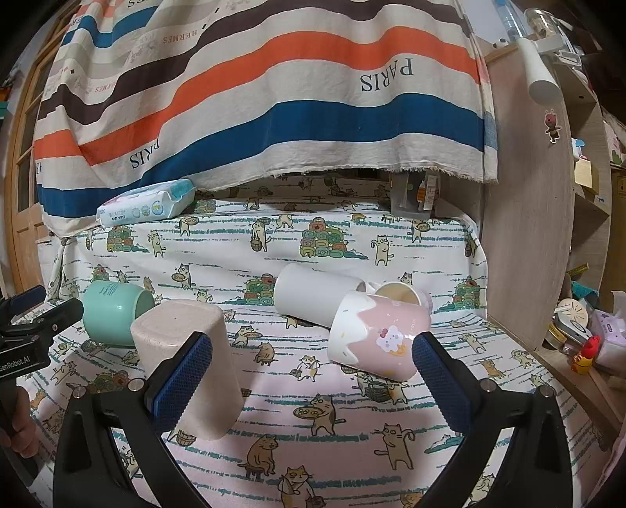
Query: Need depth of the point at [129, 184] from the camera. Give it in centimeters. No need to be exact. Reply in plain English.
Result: Somewhere near 42 cm.
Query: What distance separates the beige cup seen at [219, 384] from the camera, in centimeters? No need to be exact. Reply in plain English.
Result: Around 15 cm.
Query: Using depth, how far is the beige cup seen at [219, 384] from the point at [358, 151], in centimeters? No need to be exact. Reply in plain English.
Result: It's about 38 cm.
